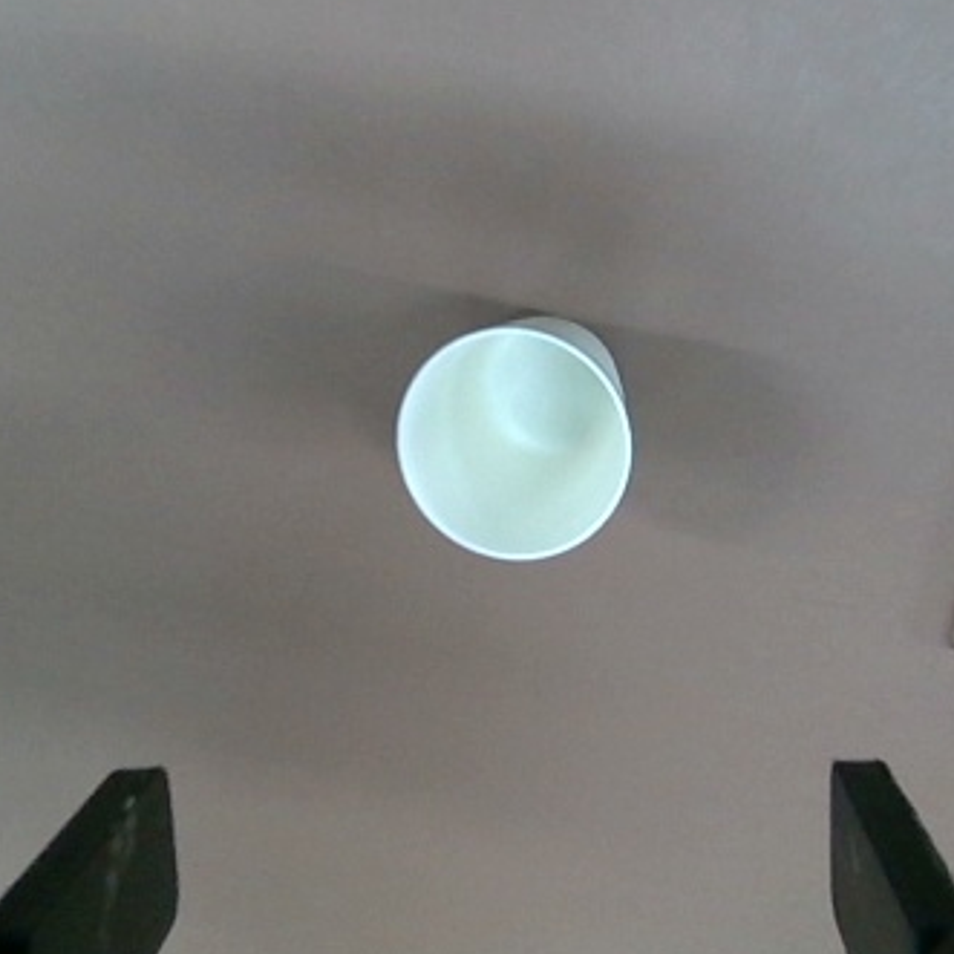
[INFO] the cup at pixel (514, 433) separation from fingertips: 26.6 cm
